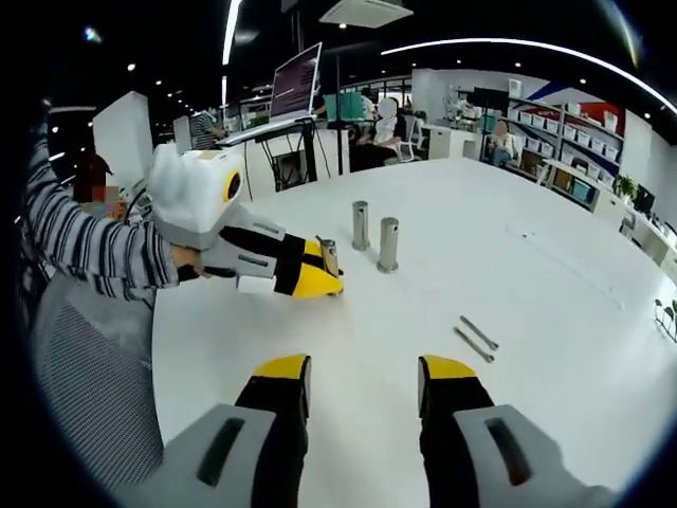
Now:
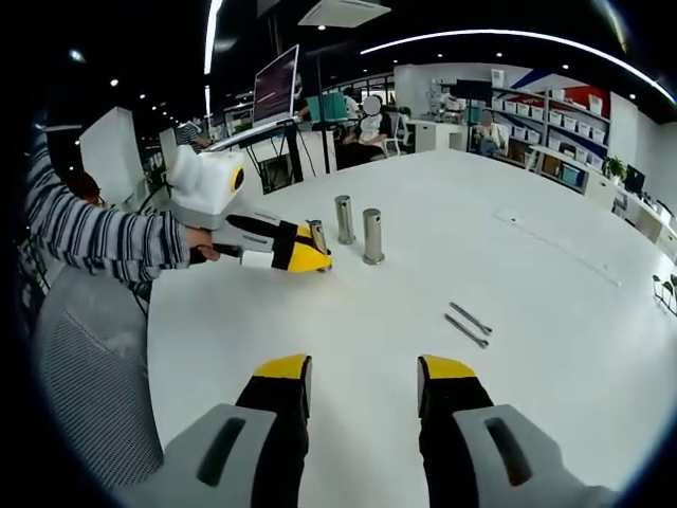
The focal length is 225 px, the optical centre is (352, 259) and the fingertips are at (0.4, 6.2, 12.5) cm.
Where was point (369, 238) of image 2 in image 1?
[385, 247]
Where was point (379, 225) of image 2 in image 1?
[396, 235]
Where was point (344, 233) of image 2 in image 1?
[358, 238]
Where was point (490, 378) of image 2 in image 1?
[495, 389]
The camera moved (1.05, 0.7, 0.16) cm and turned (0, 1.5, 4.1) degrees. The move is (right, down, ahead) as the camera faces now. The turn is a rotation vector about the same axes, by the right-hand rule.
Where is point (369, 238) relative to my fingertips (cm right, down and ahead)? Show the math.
In image 1: (385, 247)
Lens distortion: small
With the camera's turn undone = (385, 247) rotated by (0, -1.5, -4.1) degrees = (378, 245)
Parallax in x = 378 - 369 = 9 px, too small to triangulate
Estimated depth ≈ 25.2 cm
Right of the camera = (x - centre x) · depth / focal length = (369 - 352) · 25.2 / 225 = 1.9 cm
Down from the camera = (y - centre y) · depth / focal length = (238 - 259) · 25.2 / 225 = -2.4 cm
Offset = (right, down, depth) - fingertips = (1.9, -2.4, 25.2) - (0.4, 6.2, 12.5) = (1.5, -8.6, 12.7) cm
Between the fingers? no
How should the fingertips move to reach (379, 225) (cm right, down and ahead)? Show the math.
In image 1: (396, 235)
Lens distortion: small
With the camera's turn undone = (396, 235) rotated by (0, -1.5, -4.1) degrees = (388, 232)
Parallax in x = 388 - 379 = 9 px, too small to triangulate
Estimated depth ≈ 24.3 cm
Right of the camera = (x - centre x) · depth / focal length = (379 - 352) · 24.3 / 225 = 2.9 cm
Down from the camera = (y - centre y) · depth / focal length = (225 - 259) · 24.3 / 225 = -3.7 cm
Offset = (right, down, depth) - fingertips = (2.9, -3.7, 24.3) - (0.4, 6.2, 12.5) = (2.5, -9.9, 11.8) cm
Between the fingers? no
